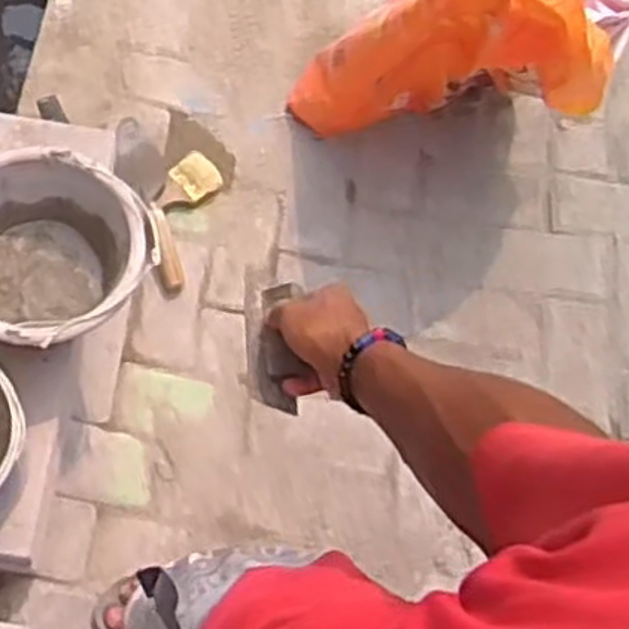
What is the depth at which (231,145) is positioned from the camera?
148.0 centimetres

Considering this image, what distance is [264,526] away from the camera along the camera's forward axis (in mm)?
1349

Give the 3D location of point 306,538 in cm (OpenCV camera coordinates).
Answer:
(-1.6, 29.6, 135.7)

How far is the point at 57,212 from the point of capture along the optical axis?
1.192 metres

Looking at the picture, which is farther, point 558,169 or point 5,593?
point 558,169

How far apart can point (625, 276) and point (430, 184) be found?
309 mm

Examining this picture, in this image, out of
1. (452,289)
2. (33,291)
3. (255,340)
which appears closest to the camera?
(255,340)

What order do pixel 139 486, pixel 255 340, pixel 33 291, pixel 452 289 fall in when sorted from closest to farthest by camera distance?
pixel 255 340 → pixel 33 291 → pixel 139 486 → pixel 452 289

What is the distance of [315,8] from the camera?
62.55 inches

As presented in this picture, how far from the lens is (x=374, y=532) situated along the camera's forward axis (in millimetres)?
1382

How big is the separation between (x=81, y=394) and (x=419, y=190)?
0.596 m

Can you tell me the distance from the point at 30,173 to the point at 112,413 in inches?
15.07

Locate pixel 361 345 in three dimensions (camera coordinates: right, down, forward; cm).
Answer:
(3.0, 1.9, 65.9)

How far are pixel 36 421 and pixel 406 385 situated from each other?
709 millimetres

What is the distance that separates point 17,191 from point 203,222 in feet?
1.173

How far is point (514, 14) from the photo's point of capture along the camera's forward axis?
43.53 inches

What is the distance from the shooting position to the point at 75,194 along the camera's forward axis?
1140 millimetres

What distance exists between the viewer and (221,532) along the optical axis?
133.9 centimetres

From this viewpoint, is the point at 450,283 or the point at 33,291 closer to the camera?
the point at 33,291

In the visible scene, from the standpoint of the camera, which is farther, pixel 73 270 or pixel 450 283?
pixel 450 283

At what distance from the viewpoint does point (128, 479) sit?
1333 mm

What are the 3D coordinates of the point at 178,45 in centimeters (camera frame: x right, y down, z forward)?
(-22.0, -43.5, 151.2)

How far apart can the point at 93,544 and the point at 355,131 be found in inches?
28.01
